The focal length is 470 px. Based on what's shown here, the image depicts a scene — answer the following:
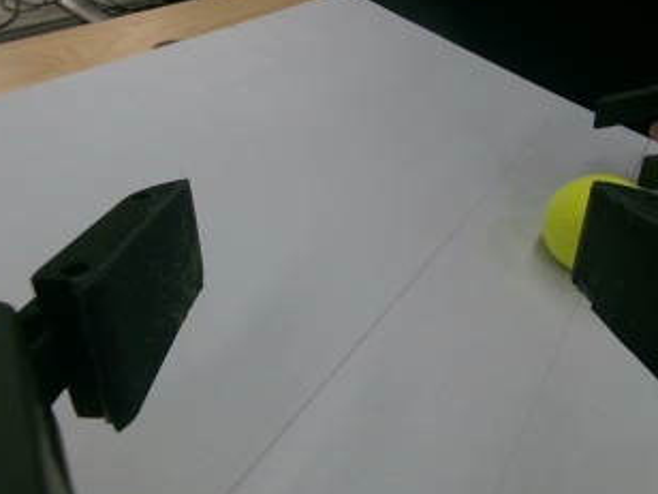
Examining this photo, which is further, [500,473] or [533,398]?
[533,398]

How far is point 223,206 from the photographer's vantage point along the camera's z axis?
295mm

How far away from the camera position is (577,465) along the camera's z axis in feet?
0.721

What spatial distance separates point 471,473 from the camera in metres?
0.209

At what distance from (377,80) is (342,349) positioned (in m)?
0.298

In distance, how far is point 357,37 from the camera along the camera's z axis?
501 millimetres

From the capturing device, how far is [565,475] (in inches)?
8.47

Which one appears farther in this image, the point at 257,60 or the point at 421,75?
the point at 421,75

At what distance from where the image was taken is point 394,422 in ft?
0.721

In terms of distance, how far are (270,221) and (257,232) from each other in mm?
13

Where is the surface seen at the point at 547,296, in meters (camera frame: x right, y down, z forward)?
(0.143, 0.032, 0.293)

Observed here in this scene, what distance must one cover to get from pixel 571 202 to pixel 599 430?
0.135 metres

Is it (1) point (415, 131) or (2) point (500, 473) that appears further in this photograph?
(1) point (415, 131)

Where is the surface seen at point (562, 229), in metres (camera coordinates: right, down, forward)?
(0.150, -0.011, 0.286)

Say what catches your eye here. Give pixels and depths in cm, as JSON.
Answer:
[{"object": "loose ball", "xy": [571, 208], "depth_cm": 28.1}]

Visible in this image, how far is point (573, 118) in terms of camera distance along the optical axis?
472 mm

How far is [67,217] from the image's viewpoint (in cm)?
26.8

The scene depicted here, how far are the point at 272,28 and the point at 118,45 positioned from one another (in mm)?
146
